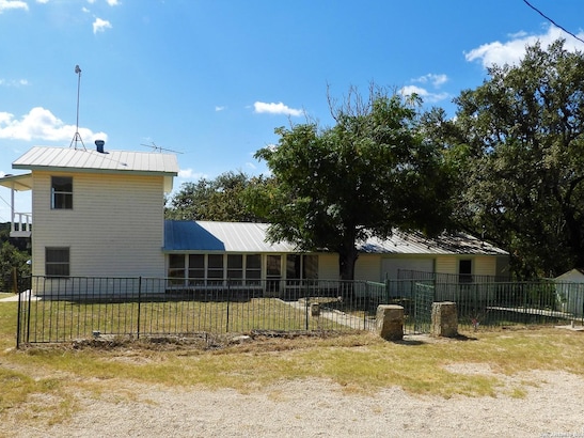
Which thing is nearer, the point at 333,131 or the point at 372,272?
the point at 333,131

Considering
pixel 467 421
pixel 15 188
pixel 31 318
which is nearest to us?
pixel 467 421

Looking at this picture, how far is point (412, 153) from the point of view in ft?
56.6

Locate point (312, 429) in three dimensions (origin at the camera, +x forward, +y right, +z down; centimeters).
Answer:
(554, 25, 265)

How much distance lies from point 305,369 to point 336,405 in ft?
5.96

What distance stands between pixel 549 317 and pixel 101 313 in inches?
604

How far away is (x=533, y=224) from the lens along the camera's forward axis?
23.8 metres

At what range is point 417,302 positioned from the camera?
521 inches

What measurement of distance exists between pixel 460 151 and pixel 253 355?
46.6ft

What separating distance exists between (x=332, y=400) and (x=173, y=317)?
27.2ft

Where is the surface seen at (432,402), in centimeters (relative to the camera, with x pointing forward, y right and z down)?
(668, 212, 276)

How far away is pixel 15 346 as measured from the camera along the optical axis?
30.1ft

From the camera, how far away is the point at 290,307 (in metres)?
16.7

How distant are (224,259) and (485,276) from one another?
1410cm

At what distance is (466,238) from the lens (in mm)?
26538

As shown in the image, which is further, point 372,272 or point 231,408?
point 372,272

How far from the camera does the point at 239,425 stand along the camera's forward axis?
5.59 m

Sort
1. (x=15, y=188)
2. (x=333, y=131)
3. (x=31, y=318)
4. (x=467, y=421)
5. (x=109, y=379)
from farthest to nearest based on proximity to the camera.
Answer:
(x=15, y=188) > (x=333, y=131) > (x=31, y=318) > (x=109, y=379) > (x=467, y=421)

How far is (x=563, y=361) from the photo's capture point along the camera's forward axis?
9.55m

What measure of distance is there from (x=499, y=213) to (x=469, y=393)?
2051cm

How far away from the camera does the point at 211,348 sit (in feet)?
31.1

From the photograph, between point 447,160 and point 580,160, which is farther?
point 580,160

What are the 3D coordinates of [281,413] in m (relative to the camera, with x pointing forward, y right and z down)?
(6.04, -0.15, 2.67)
